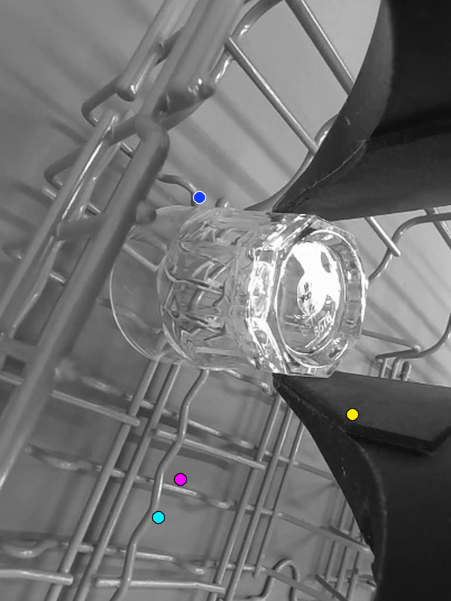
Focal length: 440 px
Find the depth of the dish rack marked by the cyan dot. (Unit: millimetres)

192mm

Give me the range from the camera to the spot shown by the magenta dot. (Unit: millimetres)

200mm

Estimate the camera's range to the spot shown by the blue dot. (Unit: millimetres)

205mm

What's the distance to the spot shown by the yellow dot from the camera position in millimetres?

93mm

